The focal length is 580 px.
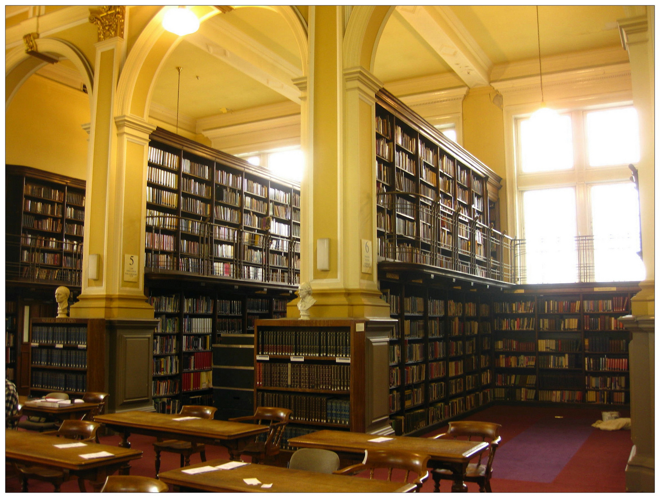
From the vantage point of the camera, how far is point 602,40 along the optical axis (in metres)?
11.6

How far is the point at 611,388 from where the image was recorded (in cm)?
1020

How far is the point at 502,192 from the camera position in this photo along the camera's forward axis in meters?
12.8

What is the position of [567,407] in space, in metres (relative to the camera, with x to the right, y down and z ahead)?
(4.24, 2.84, 10.44)

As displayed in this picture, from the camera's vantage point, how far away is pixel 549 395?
35.0 ft

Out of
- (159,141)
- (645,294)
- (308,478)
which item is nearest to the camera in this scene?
(308,478)

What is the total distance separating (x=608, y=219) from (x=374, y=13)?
25.8 ft

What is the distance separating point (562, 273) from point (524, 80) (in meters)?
4.14

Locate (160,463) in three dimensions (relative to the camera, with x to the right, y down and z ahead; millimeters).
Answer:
(-1605, 2028, 5520)

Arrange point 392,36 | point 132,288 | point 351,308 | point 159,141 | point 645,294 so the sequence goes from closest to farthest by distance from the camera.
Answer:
point 645,294, point 351,308, point 132,288, point 159,141, point 392,36

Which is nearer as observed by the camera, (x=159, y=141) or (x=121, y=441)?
(x=121, y=441)

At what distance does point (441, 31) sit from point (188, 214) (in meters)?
5.46

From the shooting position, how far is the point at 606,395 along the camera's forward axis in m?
10.2

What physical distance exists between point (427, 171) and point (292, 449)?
18.0 ft

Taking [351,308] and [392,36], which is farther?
[392,36]

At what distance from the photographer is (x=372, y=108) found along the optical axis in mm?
6504

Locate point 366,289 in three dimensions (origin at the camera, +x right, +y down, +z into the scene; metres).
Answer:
(0.37, 0.41, 5.99)

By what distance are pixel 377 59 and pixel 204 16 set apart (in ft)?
18.3

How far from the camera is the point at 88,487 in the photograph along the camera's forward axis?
5281 millimetres

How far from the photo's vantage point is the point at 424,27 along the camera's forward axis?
33.6 feet

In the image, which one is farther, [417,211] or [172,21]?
[417,211]

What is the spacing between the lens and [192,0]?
279 inches

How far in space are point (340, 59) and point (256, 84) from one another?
7750 mm
